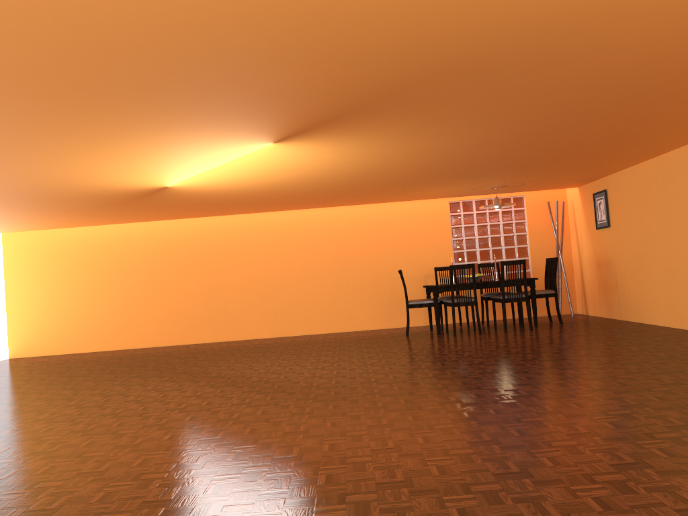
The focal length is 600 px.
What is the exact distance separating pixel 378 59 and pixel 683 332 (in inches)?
174

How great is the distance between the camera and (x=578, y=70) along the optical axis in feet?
10.0

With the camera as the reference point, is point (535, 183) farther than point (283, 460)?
Yes

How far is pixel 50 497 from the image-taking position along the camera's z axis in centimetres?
227

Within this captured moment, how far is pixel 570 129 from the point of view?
4.42 metres

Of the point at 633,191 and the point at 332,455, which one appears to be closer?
the point at 332,455

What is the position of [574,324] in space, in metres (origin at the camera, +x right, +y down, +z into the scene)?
(2.68, 0.78, 6.91)

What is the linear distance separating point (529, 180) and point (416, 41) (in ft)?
15.7

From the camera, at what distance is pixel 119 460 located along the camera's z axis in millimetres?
2704

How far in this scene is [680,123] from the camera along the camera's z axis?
4.51 m

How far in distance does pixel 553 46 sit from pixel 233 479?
7.58 ft

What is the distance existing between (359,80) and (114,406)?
8.94ft

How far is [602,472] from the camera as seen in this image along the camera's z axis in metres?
2.07

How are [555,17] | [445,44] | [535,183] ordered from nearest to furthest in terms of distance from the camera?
1. [555,17]
2. [445,44]
3. [535,183]

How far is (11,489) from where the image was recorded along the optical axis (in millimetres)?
2406

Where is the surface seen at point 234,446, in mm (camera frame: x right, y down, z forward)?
(-514, 882, 2790)

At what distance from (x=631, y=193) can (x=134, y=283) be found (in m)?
6.46

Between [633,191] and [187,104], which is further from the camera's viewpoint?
[633,191]

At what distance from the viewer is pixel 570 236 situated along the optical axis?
8.39 metres

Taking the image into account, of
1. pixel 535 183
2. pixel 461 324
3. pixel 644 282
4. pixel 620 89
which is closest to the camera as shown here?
pixel 620 89

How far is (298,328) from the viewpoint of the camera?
835 cm

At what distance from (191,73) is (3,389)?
4.06m

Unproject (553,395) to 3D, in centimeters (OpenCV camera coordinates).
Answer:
(117, 77, 333)
